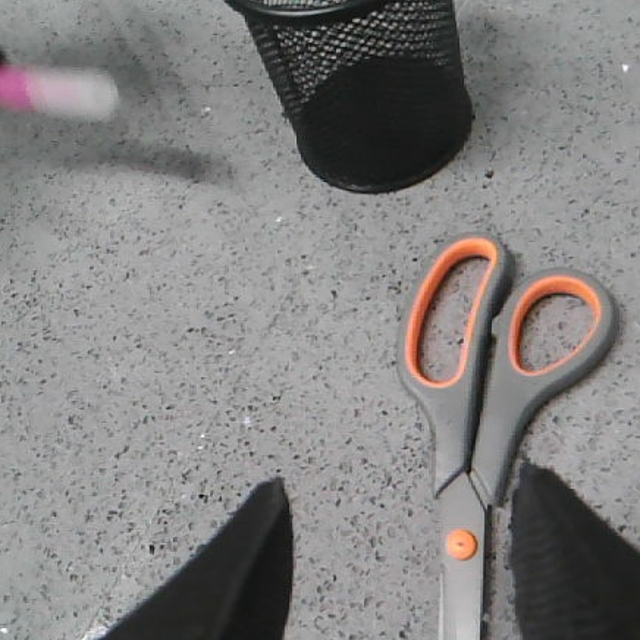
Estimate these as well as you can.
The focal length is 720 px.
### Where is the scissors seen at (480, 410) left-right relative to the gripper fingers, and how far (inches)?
1.1 inches to the right

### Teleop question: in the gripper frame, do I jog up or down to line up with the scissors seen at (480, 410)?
down

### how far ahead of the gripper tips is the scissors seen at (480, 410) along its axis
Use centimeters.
13.2 centimeters

